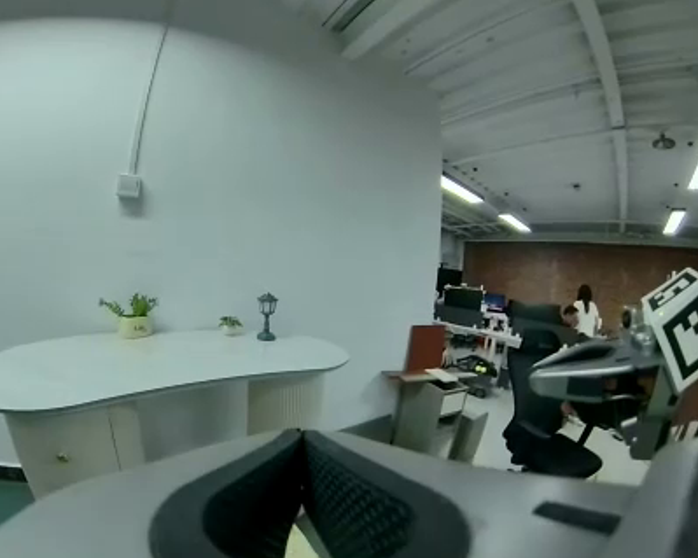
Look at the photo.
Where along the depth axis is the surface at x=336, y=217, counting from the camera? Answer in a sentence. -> The camera is separated from the surface at x=336, y=217 by 1.36 meters.
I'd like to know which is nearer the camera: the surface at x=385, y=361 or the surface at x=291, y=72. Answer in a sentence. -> Comparing the surface at x=385, y=361 and the surface at x=291, y=72, the smaller distance from the camera belongs to the surface at x=291, y=72.
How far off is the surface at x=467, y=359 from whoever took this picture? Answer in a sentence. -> Relative to the camera, the surface at x=467, y=359 sits at a depth of 3.57 meters.
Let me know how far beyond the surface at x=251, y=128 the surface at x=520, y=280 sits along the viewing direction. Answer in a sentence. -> From the camera, the surface at x=520, y=280 is more distant than the surface at x=251, y=128 by 4.69 meters.
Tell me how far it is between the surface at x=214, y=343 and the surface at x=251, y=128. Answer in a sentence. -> From the surface at x=214, y=343 to the surface at x=251, y=128 it is 0.94 meters.
